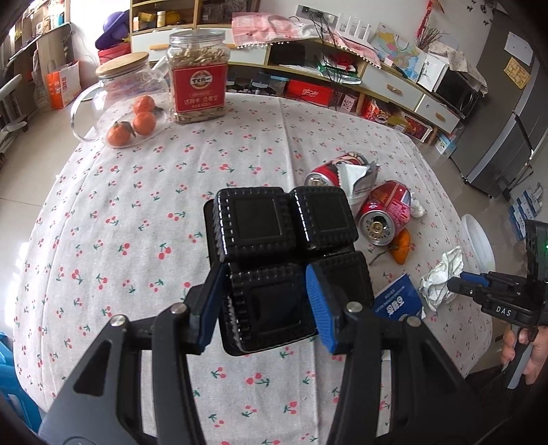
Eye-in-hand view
Quick one: depth of point (96,174) (cm)?

21.9

What depth does the camera see point (424,145) at (cm)?

123.9

Give me the depth of point (258,160). Measure in cm.

27.6

Compute the depth of point (368,251) in camera coordinates. Measure in cm.

23.0

Which of point (131,292) and point (204,193) is at the front, depth-wise?

point (131,292)

